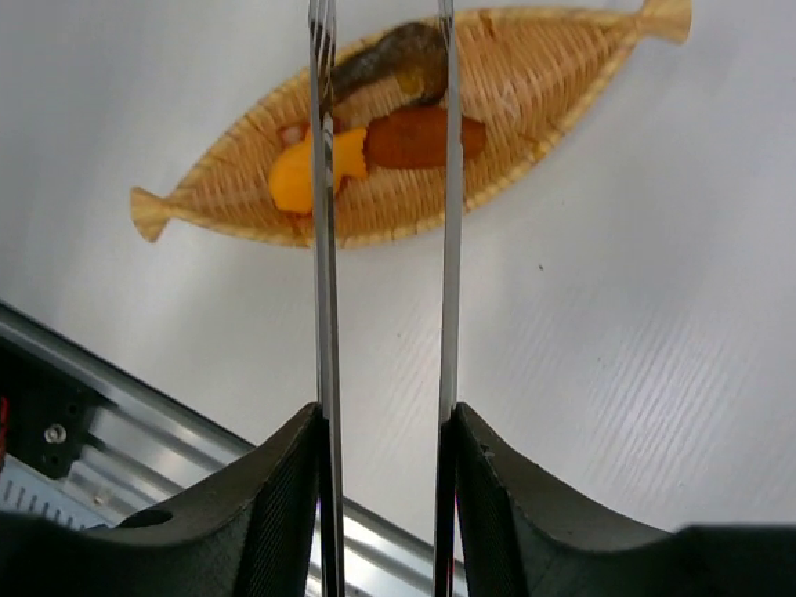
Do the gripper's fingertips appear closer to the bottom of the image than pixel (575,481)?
no
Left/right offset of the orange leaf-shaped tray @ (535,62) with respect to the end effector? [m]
right: 0.075 metres
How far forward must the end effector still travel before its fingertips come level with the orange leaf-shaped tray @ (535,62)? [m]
about 0.206 metres
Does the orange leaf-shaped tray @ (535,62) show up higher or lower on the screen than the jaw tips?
higher
